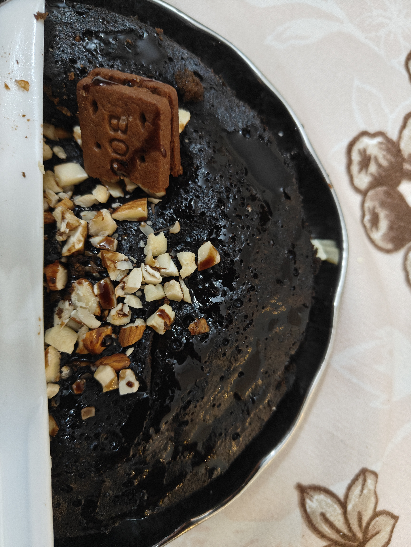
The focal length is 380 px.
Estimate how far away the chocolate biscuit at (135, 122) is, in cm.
14.0
